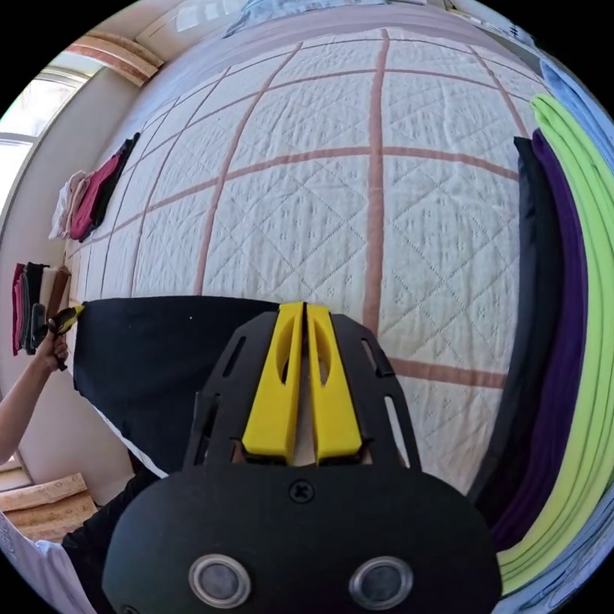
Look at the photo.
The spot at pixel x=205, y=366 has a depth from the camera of 180 millimetres.
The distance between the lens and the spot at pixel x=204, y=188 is 221 millimetres.
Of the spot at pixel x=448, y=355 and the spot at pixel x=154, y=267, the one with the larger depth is the spot at pixel x=154, y=267.
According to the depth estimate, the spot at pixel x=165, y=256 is 232 millimetres from the camera.
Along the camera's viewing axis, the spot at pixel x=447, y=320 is 129 millimetres out.
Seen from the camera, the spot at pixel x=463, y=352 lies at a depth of 122 millimetres.
